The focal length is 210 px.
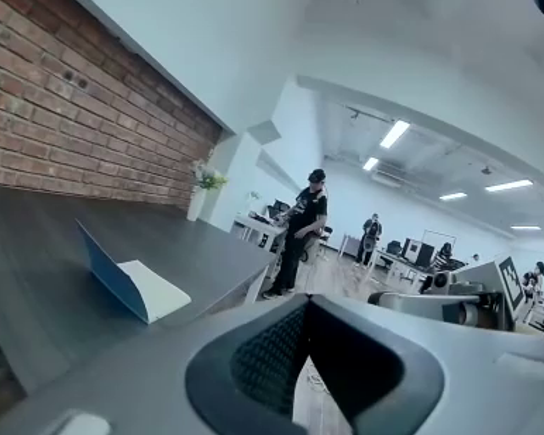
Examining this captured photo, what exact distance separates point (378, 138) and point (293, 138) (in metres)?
2.009

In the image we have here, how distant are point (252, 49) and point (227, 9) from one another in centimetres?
39.3

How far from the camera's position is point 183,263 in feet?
2.329

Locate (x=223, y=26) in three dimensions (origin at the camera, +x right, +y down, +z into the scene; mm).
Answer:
(-298, -1004, 883)

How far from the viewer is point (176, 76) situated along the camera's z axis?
2.749ft

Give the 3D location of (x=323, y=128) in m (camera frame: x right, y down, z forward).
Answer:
(1.057, -1.880, 4.159)

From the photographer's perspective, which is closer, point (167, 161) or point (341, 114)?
point (167, 161)

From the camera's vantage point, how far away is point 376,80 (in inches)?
51.17

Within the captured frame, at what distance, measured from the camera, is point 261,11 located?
104.3 cm

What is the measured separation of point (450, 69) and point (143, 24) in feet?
6.634

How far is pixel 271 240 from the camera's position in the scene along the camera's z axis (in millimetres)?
2071

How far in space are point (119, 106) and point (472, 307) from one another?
1.204 m

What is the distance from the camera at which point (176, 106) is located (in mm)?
1072

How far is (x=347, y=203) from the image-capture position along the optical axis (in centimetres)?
467.6

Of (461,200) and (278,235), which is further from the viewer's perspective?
(461,200)

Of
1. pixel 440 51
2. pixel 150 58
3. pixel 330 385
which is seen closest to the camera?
pixel 330 385

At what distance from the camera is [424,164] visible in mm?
3613
